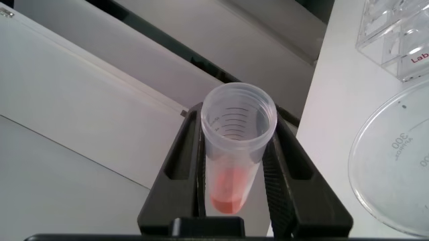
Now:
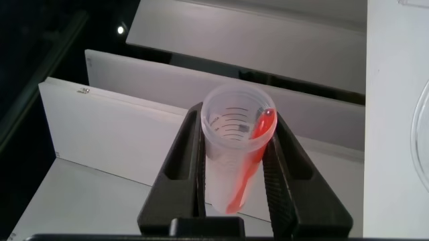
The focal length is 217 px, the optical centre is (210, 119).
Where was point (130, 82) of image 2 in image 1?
[73, 26]
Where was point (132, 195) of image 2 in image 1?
[41, 153]
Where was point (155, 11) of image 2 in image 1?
out of view
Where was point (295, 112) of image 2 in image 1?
hidden
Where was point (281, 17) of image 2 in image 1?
[248, 21]
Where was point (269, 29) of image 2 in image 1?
[234, 28]
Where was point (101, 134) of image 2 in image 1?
[18, 75]
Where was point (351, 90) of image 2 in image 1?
[283, 107]
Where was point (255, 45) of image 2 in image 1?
[217, 38]
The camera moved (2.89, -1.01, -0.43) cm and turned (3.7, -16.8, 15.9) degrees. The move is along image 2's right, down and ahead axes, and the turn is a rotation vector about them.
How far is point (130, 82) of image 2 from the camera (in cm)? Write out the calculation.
Same point in image 1: (73, 26)
Lens distortion: small
Without the rotation = (73, 26) rotated by (-3.7, 16.8, -15.9) degrees = (136, 80)
Parallax in x = 136 - 130 = 6 px, too small to triangulate
Depth ≈ 110.5 cm
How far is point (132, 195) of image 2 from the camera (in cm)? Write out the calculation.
Same point in image 1: (41, 153)
Lens distortion: small
Without the rotation = (41, 153) rotated by (-3.7, 16.8, -15.9) degrees = (138, 192)
Parallax in x = 138 - 132 = 6 px, too small to triangulate
Depth ≈ 111.6 cm
